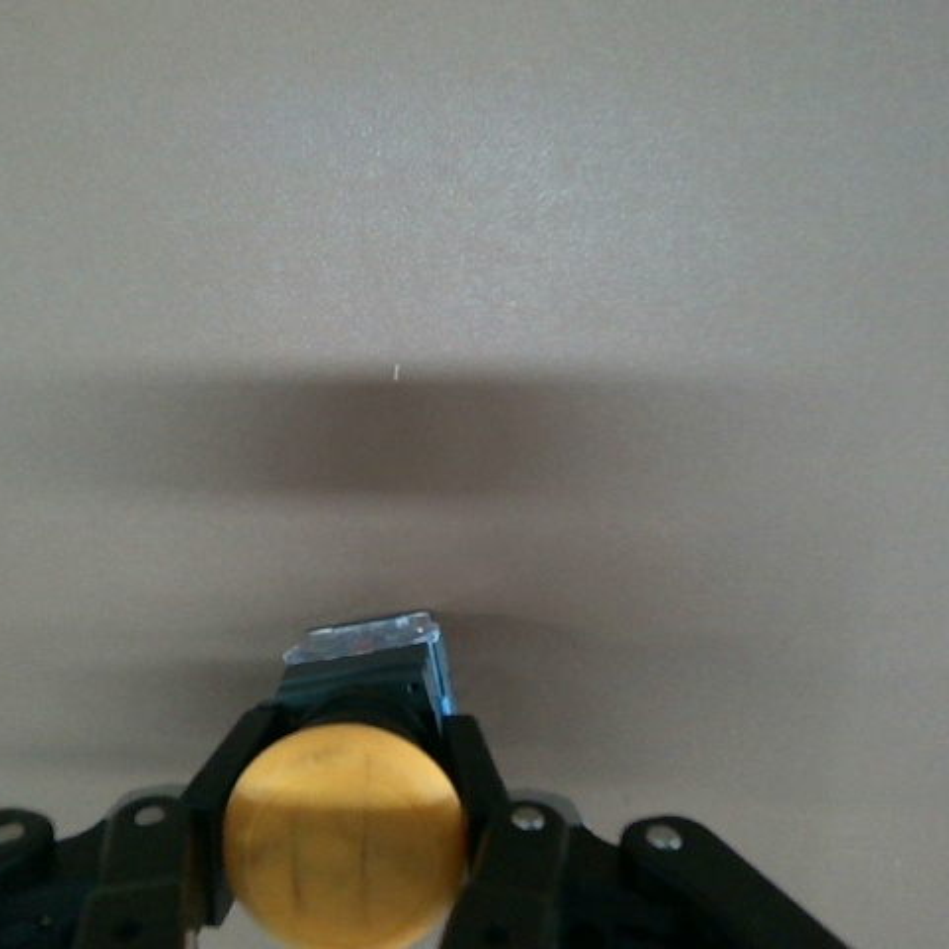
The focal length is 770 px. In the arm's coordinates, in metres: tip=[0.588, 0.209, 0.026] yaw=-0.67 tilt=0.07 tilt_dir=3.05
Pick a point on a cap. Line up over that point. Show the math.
Cap: pixel (346, 831)
Going straight down, the gripper lands at: (365, 756)
Offset right in the picture ≈ 0.002 m
Offset up in the picture ≈ 0.010 m (measured parallel to the ground, though from here the point appears below the landing spot)
Picture right, in the arm's axes = (cos(yaw), sin(yaw)) = (cos(-0.67), sin(-0.67)) = (0.784, -0.621)
Picture up, in the arm's axes = (-sin(yaw), cos(yaw)) = (0.621, 0.784)
Move = offset right × picture right + offset up × picture up = 0.002 × (0.784, -0.621) + 0.010 × (0.621, 0.784) = (0.008, 0.007) m
Goal = tip + move = (0.588, 0.209) + (0.008, 0.007) = (0.596, 0.216) m
Distance to move = √(0.008² + 0.007²) = 0.011 m
Lined up already (within 0.02 m)? 0.011 < 0.02, so yes
